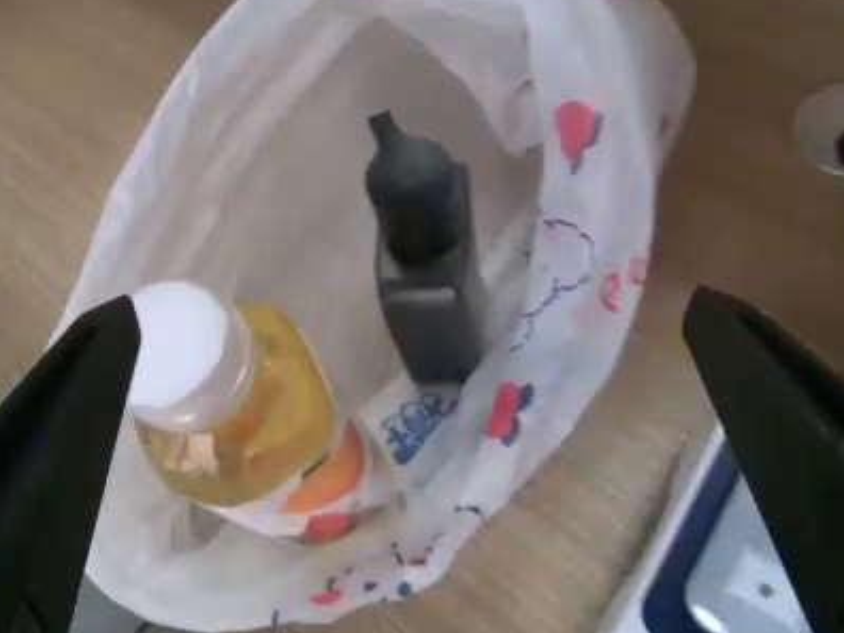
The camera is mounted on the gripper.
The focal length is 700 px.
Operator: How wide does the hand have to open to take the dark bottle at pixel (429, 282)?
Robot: 4 centimeters
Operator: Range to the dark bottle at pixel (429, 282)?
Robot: 28 centimeters
